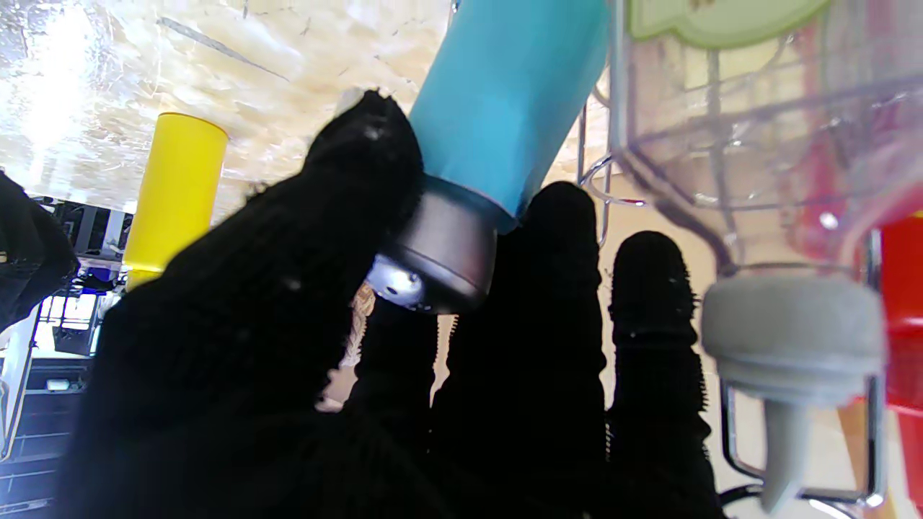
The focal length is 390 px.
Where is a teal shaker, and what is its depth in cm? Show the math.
Pixel: (520, 58)
Endpoints: (412, 111), (547, 172)
Span in the image = √((547 - 412)² + (172 - 111)²) = 148 px
Actual span ≈ 4.0 cm
Distance = focal length × actual span / span in the image = 390 × 4.0 / 148 = 10.5 cm
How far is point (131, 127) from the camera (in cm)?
31.2
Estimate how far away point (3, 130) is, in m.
0.35
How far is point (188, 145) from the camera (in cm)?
28.2
